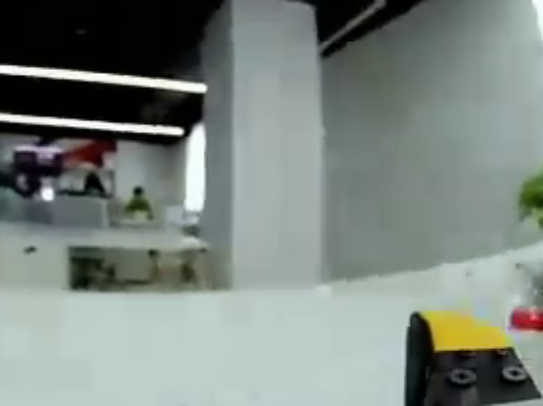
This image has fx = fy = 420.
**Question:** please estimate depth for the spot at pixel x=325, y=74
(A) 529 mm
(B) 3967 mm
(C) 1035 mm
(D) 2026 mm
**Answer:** B

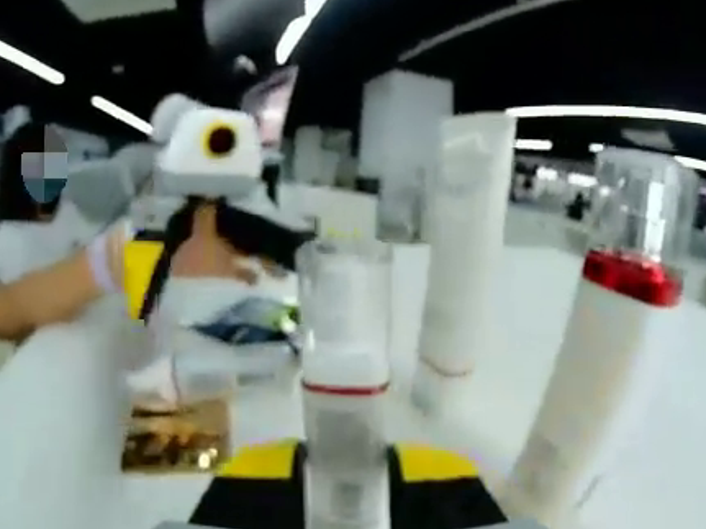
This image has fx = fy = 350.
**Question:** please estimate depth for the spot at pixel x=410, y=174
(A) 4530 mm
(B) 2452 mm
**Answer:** A

